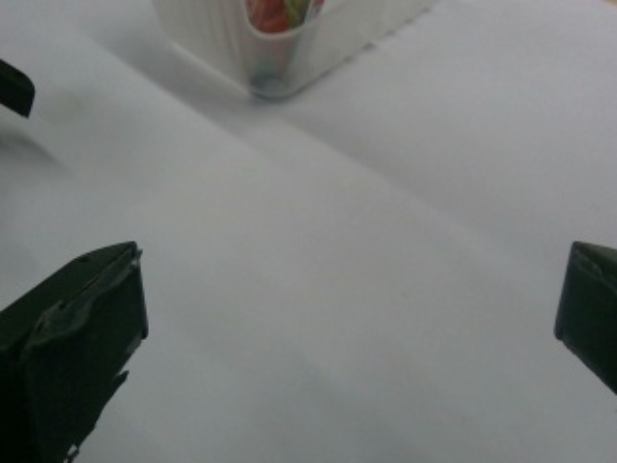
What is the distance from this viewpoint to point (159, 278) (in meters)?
0.208

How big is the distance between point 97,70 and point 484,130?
0.271 meters

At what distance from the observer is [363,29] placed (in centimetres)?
28.8

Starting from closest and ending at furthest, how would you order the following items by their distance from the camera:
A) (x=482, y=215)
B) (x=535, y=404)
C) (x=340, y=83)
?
(x=535, y=404)
(x=482, y=215)
(x=340, y=83)

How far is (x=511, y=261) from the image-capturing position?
0.702ft

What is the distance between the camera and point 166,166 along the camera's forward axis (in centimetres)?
24.8

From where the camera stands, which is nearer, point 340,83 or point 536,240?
point 536,240

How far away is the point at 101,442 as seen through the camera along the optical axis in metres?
0.167

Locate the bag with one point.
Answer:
(278, 10)

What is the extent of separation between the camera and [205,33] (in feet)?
0.896

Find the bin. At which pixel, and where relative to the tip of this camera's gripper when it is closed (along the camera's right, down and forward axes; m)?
(224,45), offset (-0.063, -0.125, 0.154)

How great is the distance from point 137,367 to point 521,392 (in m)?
0.166

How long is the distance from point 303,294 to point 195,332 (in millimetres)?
53

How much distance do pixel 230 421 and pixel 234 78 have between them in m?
0.214

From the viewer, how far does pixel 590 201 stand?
236 millimetres

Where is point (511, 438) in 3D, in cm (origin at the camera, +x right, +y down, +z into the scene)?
(8.2, 8.4, 16.7)

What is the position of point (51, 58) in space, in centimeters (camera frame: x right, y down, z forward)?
(-18.9, -12.7, 30.8)

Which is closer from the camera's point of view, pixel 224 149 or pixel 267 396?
pixel 267 396

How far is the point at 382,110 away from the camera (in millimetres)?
277
